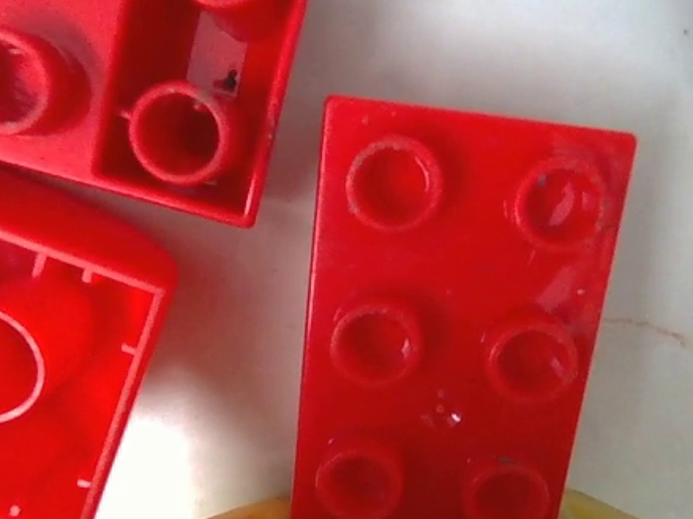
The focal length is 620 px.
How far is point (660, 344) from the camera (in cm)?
9.2
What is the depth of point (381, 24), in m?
0.078
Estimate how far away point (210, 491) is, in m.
0.092
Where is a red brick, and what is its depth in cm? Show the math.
Position in the image: (445, 380)
Edges: (303, 363), (582, 397)
Span in the image = sqrt((582 - 303)^2 + (397 - 363)^2) = 281 px
Physical span ≈ 3.2 cm
Distance = focal length * physical span / span in the image = 620 * 3.2 / 281 = 7.1 cm
